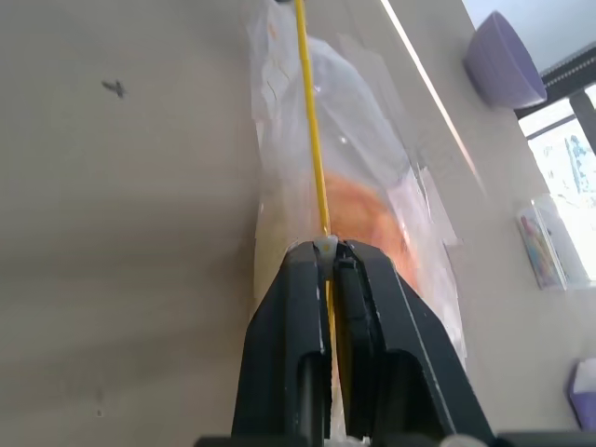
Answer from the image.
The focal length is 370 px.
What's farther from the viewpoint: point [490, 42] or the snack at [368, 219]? point [490, 42]
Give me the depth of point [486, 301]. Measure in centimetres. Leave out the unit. 29.8
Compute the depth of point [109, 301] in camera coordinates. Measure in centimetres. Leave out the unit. 12.2
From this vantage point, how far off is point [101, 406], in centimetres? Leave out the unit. 11.0
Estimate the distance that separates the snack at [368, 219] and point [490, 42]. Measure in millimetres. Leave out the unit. 432
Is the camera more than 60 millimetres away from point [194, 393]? Yes
